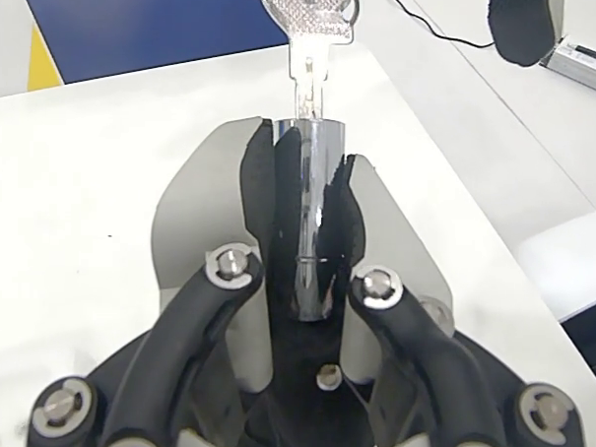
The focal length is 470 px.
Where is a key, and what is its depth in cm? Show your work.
Location: (308, 3)
Endpoints: (282, 29), (359, 7)
Apparent size = √((359 - 282)² + (29 - 7)²) = 80 px
Real size ≈ 2.4 cm
Depth = focal length · real size / apparent size = 470 · 2.4 / 80 = 14.1 cm
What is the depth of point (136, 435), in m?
0.062
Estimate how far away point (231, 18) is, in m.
0.639
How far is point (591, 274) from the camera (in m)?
0.684
